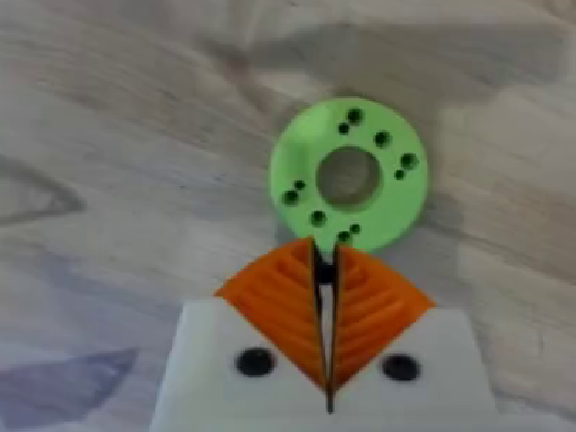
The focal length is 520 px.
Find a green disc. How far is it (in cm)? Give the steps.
Position in the image: (346, 121)
Edges: (270, 174), (427, 174)
Size in the image = 427 - 270 = 157 px
Physical size ≈ 8.8 cm
Distance = focal length · physical size / size in the image = 520 · 8.8 / 157 = 29.1 cm
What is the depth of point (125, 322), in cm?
33.0
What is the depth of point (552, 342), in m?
0.344
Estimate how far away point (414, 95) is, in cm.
29.7
